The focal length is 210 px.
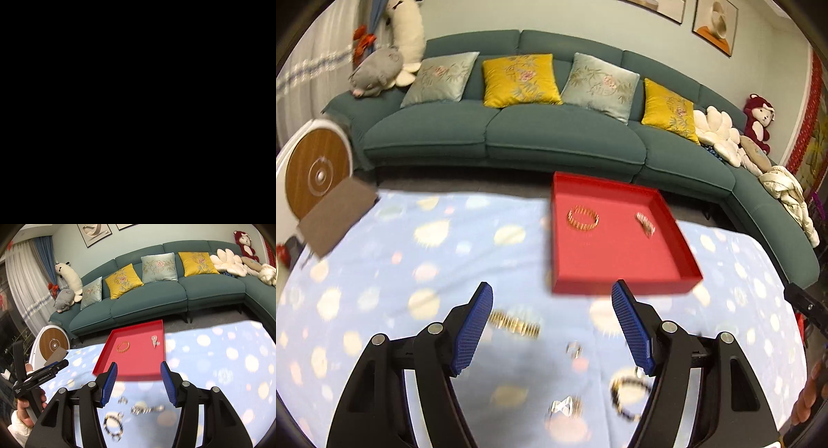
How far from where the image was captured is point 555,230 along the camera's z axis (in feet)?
1.00

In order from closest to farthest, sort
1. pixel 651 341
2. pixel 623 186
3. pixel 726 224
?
pixel 651 341
pixel 623 186
pixel 726 224

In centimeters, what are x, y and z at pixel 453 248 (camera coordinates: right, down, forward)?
(-15.4, 2.6, 30.4)

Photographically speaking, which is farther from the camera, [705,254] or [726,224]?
[726,224]

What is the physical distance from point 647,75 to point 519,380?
166.3cm

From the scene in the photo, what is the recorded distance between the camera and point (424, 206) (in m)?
0.35

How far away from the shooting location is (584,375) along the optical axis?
0.21 meters

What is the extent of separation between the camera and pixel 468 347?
0.07m

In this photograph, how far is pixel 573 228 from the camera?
0.38 metres

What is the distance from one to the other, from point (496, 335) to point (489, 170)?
1.09 meters

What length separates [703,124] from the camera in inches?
42.89

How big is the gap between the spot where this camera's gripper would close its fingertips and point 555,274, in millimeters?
133

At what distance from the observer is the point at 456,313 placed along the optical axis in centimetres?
8.3

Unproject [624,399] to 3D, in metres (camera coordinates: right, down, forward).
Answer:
(0.085, 0.199, 0.184)

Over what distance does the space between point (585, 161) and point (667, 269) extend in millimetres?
621

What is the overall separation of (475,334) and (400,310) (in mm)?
218

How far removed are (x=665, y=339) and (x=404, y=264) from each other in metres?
0.33

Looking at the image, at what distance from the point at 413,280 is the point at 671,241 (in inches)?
17.48

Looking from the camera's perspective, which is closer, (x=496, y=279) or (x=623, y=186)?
(x=496, y=279)

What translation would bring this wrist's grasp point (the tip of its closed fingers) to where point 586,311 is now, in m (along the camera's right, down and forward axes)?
(0.044, 0.071, 0.136)

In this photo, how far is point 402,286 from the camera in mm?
237

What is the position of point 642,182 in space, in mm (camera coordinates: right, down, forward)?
(430, -240, 956)

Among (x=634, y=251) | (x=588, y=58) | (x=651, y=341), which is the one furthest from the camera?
(x=588, y=58)

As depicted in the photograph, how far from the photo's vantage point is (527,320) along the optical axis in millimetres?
248

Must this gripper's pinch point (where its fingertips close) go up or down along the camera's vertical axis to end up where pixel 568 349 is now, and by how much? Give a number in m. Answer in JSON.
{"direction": "down", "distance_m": 0.106}

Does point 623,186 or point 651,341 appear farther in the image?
point 623,186

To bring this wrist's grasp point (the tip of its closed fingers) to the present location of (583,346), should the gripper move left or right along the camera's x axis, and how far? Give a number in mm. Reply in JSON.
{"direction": "right", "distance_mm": 37}
